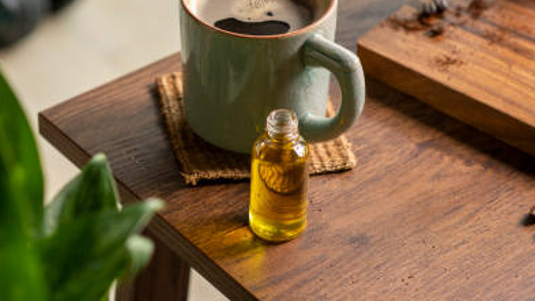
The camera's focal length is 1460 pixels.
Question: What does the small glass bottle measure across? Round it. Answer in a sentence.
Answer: It measures about 0.03 metres.

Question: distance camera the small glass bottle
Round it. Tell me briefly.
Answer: Roughly 0.83 metres.

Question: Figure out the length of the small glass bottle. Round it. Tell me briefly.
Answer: Roughly 0.07 metres at its longest.

